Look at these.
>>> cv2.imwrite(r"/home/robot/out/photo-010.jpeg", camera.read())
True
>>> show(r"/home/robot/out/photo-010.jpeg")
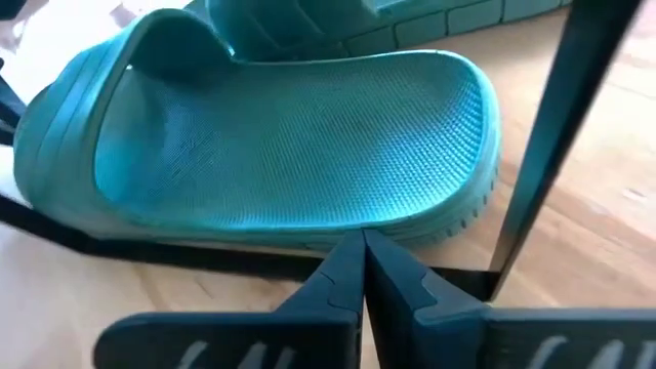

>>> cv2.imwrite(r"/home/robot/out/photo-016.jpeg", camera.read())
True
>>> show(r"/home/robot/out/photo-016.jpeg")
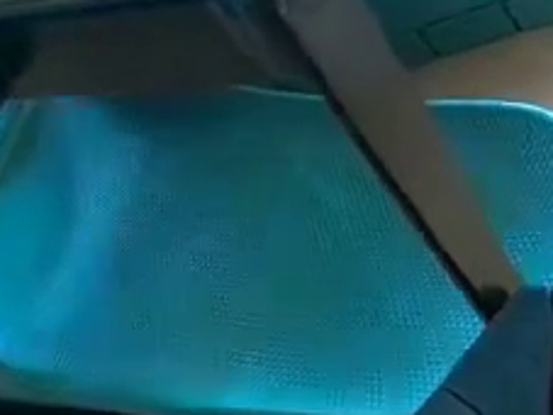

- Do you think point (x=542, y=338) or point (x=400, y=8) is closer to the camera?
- Point (x=542, y=338).
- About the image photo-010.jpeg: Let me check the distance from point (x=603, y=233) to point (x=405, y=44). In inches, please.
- 4.9 inches.
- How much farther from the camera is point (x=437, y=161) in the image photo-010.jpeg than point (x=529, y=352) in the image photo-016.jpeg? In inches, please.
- 1.4 inches.
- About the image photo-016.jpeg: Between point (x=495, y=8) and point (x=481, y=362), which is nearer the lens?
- Point (x=481, y=362).
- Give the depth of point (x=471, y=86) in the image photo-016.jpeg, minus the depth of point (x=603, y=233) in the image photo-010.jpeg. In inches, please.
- 4.6 inches.
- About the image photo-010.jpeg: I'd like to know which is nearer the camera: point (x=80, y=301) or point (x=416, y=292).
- Point (x=416, y=292).
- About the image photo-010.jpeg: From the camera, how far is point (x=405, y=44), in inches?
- 7.0 inches.
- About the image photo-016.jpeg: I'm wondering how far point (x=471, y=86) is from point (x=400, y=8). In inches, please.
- 1.2 inches.
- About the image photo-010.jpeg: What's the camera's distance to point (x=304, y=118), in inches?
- 5.8 inches.
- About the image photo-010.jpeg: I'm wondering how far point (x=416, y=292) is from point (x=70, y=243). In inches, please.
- 7.8 inches.
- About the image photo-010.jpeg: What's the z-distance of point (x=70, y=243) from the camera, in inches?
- 7.1 inches.
